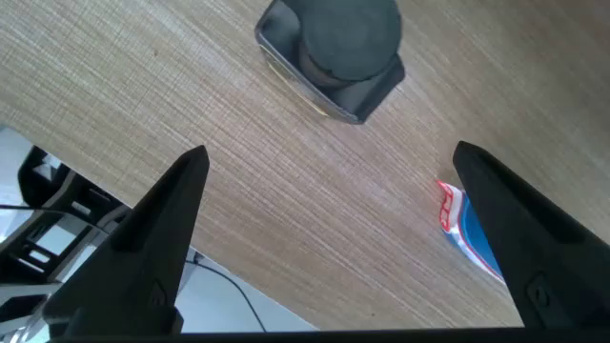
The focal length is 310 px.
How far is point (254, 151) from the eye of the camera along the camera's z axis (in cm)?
22.0

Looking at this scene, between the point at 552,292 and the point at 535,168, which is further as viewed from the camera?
the point at 535,168

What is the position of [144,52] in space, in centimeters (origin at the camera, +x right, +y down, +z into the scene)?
(-10.3, -7.5, 20.0)

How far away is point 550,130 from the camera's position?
24.5cm

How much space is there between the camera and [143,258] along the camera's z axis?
0.237 ft

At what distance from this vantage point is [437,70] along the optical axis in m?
0.226

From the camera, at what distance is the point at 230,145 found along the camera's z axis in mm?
217

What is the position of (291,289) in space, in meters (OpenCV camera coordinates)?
(-0.011, 0.093, 0.245)

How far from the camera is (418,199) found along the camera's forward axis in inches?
9.55

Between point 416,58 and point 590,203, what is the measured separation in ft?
0.651

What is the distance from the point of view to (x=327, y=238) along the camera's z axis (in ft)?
0.787

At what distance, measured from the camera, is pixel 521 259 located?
0.084 m

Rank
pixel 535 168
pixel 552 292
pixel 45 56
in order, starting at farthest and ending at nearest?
pixel 535 168, pixel 45 56, pixel 552 292

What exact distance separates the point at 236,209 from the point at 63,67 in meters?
0.143

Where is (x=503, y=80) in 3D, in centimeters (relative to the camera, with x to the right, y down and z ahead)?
(14.9, -6.7, 23.3)

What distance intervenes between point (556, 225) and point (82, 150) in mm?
248

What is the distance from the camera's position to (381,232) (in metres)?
0.244

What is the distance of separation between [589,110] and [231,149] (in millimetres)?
280

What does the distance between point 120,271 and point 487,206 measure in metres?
0.105

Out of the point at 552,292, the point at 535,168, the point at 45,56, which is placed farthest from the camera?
the point at 535,168

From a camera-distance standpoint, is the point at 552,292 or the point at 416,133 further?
the point at 416,133

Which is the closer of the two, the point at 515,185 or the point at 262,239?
the point at 515,185
